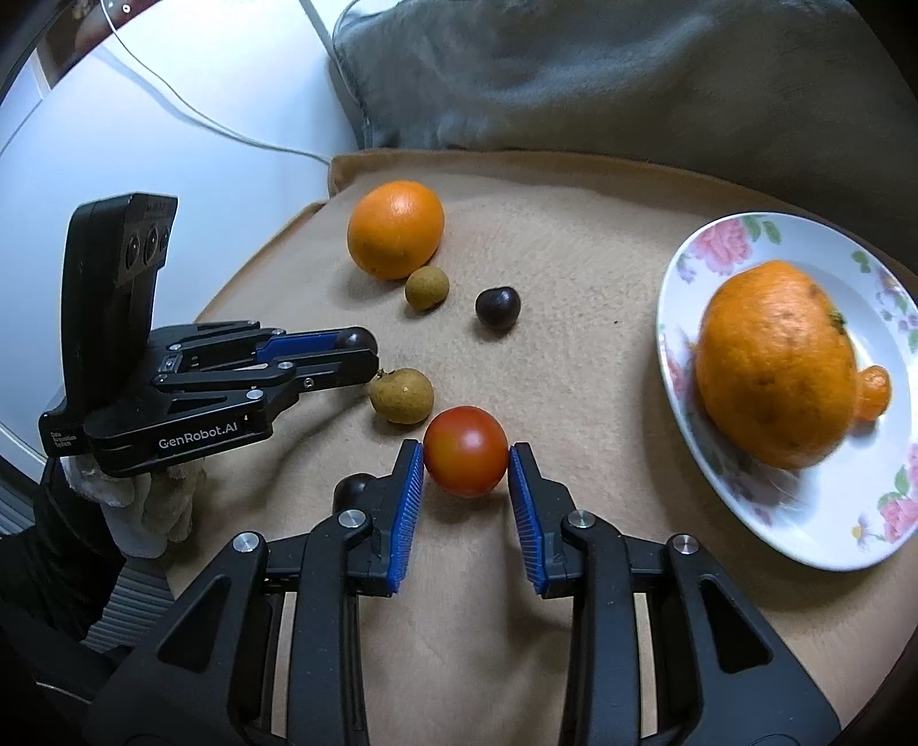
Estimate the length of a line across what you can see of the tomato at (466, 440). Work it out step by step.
Real size ≈ 3.3 cm
Edge pixels: (466, 405), (466, 497)
Apparent size = 497 − 405 = 92 px
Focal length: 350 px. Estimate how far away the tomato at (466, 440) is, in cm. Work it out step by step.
Depth = focal length × real size ÷ apparent size = 350 × 3.3 ÷ 92 = 12.6 cm
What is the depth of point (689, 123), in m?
0.14
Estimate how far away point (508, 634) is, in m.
0.10
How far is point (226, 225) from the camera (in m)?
0.31
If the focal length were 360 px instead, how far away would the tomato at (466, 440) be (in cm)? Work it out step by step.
Depth = focal length × real size ÷ apparent size = 360 × 3.3 ÷ 92 = 12.9 cm
